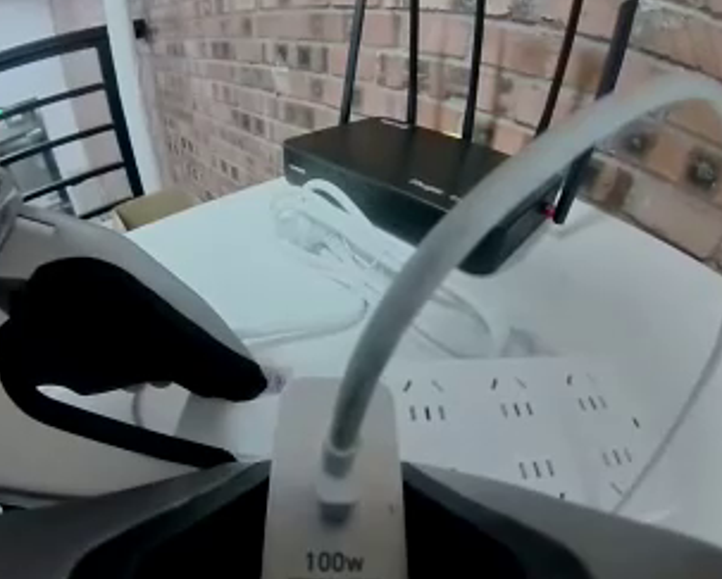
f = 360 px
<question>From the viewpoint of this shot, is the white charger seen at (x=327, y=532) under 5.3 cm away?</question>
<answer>No.</answer>
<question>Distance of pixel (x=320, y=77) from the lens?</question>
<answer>Approximately 61.9 cm.</answer>
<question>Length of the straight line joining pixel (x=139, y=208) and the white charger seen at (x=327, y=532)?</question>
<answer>Approximately 152.9 cm.</answer>
